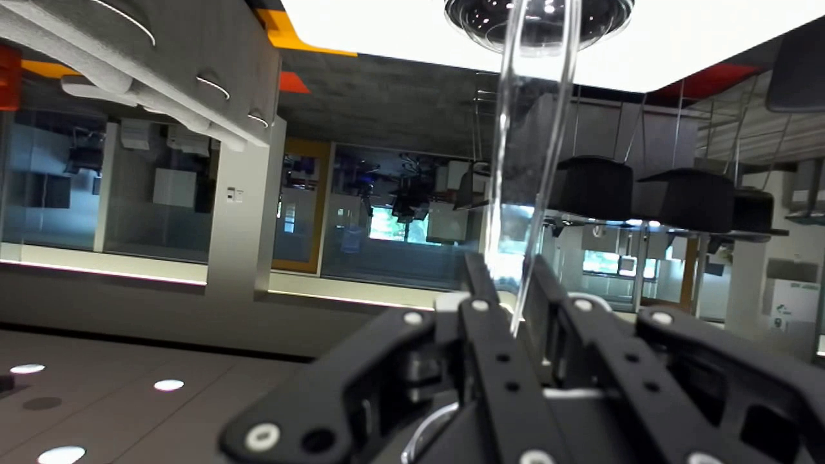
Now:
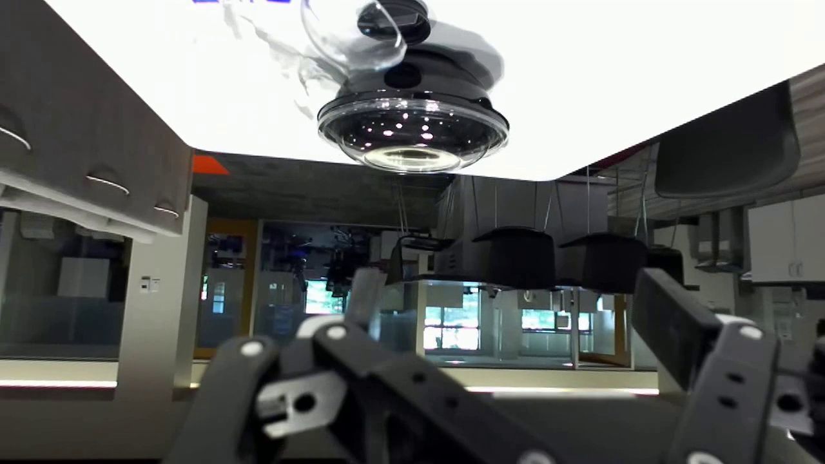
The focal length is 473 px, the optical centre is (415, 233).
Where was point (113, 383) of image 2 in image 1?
[203, 281]
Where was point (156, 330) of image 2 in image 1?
[240, 238]
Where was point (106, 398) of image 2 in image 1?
[199, 293]
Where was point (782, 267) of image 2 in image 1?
out of view
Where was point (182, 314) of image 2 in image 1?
[263, 225]
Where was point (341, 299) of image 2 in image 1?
[404, 227]
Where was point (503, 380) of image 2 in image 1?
hidden
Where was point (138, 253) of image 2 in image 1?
[225, 165]
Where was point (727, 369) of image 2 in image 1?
on the gripper
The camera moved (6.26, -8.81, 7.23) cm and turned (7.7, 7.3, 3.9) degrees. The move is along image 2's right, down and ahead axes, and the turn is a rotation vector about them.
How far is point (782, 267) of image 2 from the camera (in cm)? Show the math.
Same point in image 1: out of view, so can't triangulate
Depth ≈ 440.0 cm
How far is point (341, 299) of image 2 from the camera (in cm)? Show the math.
Same point in image 1: (404, 227)
Lens distortion: small
Without the rotation = (404, 227) rotated by (-7.7, -7.3, -3.9) degrees = (345, 294)
Disparity in y = 294 − 299 = -5 px, too small to triangulate
Depth ≈ 643.9 cm
